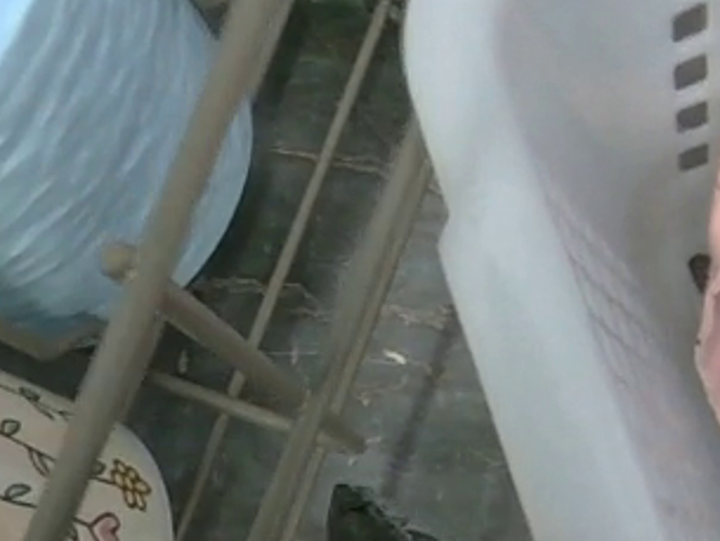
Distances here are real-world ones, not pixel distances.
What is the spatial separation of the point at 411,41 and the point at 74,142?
6.2 centimetres

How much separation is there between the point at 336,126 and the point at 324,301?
0.168ft

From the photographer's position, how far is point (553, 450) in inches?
6.17

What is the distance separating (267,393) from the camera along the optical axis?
0.891 feet

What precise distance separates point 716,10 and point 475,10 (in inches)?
2.15

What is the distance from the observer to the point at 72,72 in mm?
180

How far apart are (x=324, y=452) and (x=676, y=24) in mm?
125

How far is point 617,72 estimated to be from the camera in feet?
0.69

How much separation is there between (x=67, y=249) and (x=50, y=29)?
0.150ft

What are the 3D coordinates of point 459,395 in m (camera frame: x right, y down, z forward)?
(0.024, 0.032, 0.268)

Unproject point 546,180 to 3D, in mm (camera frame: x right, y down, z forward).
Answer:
(28, -14, 177)

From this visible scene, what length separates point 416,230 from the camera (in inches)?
11.26

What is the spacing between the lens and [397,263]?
28.4 centimetres

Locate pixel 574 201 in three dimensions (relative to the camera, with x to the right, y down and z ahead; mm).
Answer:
(35, -11, 188)

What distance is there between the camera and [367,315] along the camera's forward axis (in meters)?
0.28

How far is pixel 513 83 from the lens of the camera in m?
0.18

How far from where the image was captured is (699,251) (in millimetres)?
267
